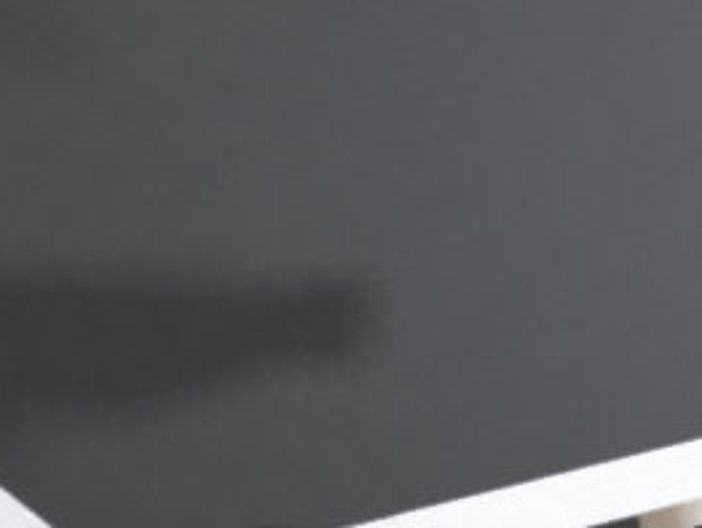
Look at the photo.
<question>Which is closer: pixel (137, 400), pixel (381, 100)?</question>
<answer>pixel (381, 100)</answer>
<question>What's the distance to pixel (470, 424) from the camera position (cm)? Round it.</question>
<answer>31</answer>
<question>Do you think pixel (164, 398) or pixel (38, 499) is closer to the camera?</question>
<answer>pixel (164, 398)</answer>
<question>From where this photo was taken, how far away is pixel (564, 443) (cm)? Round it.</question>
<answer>30</answer>
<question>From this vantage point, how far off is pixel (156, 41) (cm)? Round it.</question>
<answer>24</answer>
